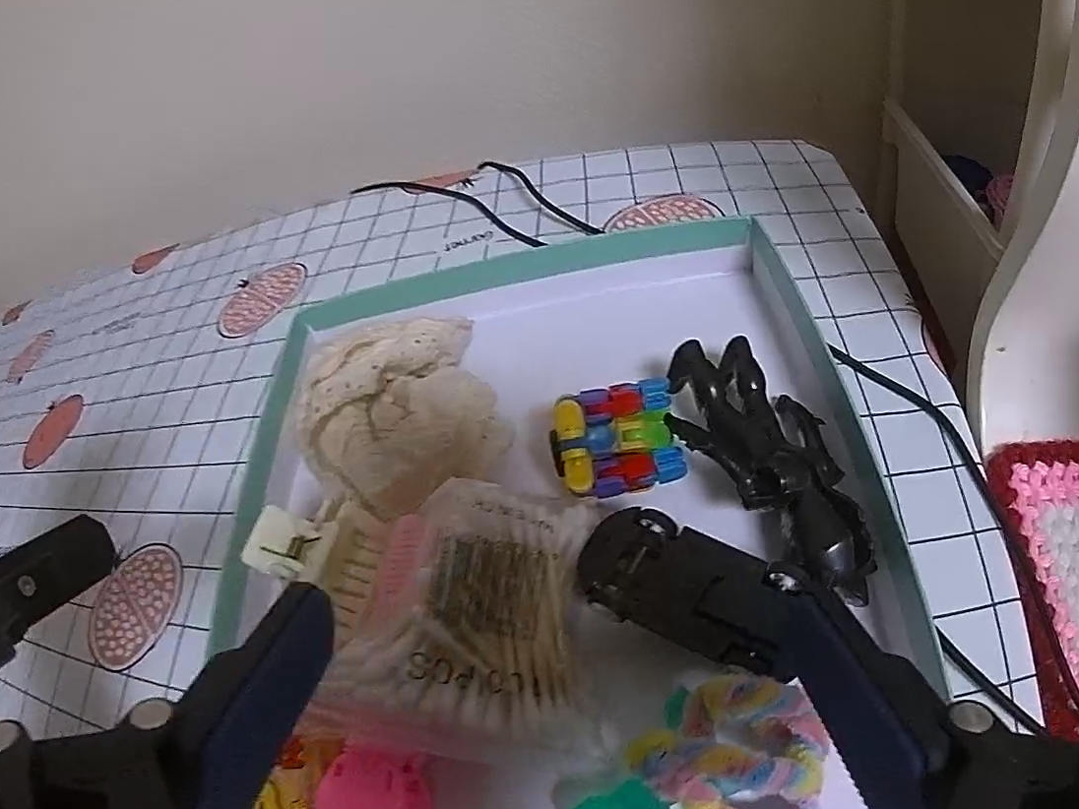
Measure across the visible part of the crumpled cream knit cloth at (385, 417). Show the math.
True size ≈ 7.8 cm
Endpoints: (299, 447), (486, 383)
Size in pixels = √((486 − 299)² + (447 − 383)²) = 198 px
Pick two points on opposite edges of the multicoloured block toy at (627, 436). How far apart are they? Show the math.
True size ≈ 4.1 cm
Endpoints: (552, 455), (669, 427)
Size in pixels = √((669 − 552)² + (455 − 427)²) = 120 px
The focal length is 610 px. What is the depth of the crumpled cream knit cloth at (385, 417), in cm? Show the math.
Distance from the camera = focal length × true size / size in pixels = 610 × 7.8 / 198 = 24.0 cm
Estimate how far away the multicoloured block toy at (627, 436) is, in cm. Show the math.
Distance from the camera = focal length × true size / size in pixels = 610 × 4.1 / 120 = 20.8 cm
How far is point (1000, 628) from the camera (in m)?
0.160
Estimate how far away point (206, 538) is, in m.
0.252
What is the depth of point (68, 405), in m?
0.355
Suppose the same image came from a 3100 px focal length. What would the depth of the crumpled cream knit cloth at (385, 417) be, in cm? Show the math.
Distance from the camera = focal length × true size / size in pixels = 3100 × 7.8 / 198 = 122.1 cm
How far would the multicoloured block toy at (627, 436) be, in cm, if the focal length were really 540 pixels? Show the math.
Distance from the camera = focal length × true size / size in pixels = 540 × 4.1 / 120 = 18.4 cm
